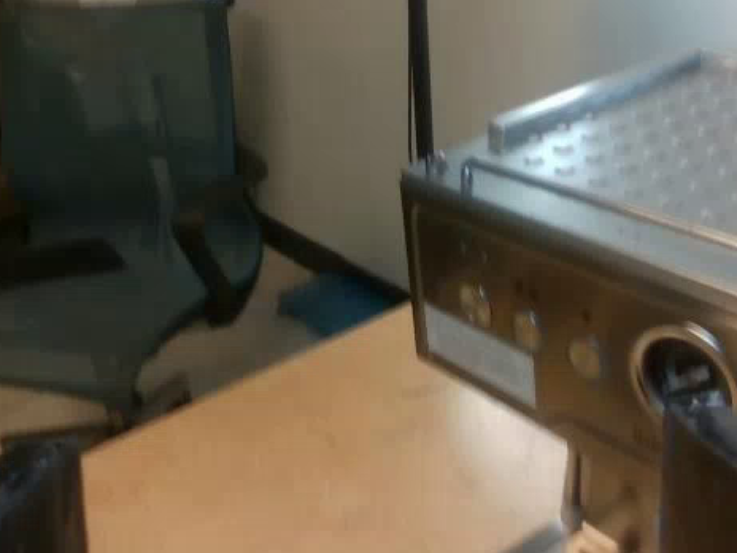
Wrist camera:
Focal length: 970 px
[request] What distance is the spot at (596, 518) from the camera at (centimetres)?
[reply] 57.6 cm
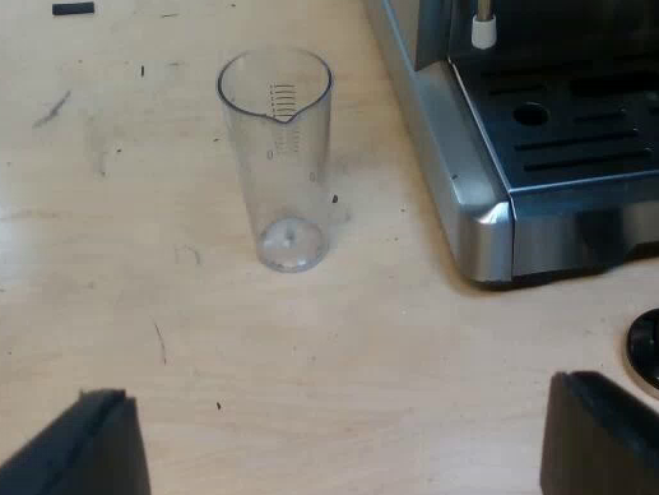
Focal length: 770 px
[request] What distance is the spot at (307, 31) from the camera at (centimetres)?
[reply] 56.9 cm
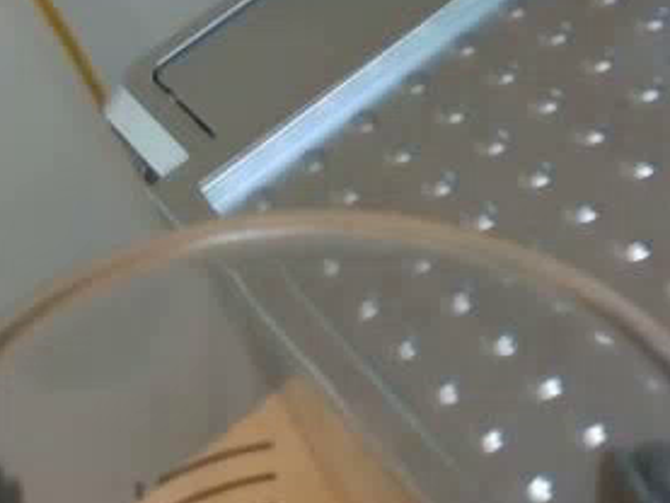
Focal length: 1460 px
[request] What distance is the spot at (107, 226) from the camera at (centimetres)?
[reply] 120.6 cm
